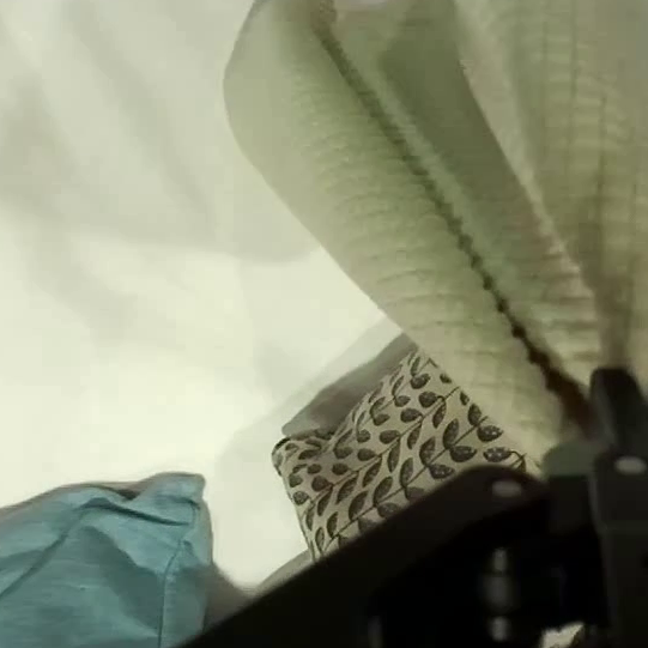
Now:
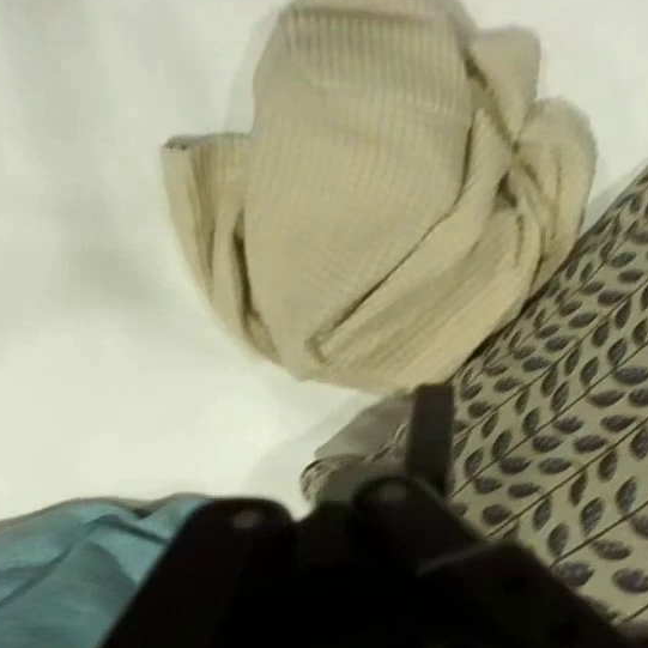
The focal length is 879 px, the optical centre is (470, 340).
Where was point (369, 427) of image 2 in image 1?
[330, 404]
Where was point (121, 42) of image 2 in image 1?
[65, 75]
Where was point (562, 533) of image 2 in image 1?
hidden
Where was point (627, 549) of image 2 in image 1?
hidden
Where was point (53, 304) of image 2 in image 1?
[24, 317]
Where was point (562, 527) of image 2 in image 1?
hidden
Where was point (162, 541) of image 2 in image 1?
[150, 519]
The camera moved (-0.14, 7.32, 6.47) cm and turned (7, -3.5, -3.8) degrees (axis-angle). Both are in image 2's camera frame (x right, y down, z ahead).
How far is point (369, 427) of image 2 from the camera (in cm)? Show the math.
Same point in image 1: (330, 404)
Lens distortion: small
Corrected for the turn = (330, 404) rotated by (-7, 3.5, 3.8) degrees = (375, 505)
Shift in y = 505 − 427 = 78 px
Pixels from centre = 505 − 340 = 165 px
Depth = (focal length × move down − pixels from centre × move ahead) / shift = (879 × 7.32 − 165 × 6.47) / 78 = (6434.28 − 1067.55) / 78 = 5366.73 / 78 = 68.8 cm
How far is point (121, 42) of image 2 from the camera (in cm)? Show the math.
Same point in image 1: (65, 75)
Lens distortion: small
Corrected for the turn = (65, 75) rotated by (-7, 3.5, 3.8) degrees = (153, 171)
Shift in y = 171 − 42 = 129 px
Pixels from centre = 171 − 340 = -169 px
Depth = (focal length × move down − pixels from centre × move ahead) / shift = (879 × 7.32 − (-169) × 6.47) / 129 = (6434.28 − (-1093.43)) / 129 = 7527.71 / 129 = 58.4 cm
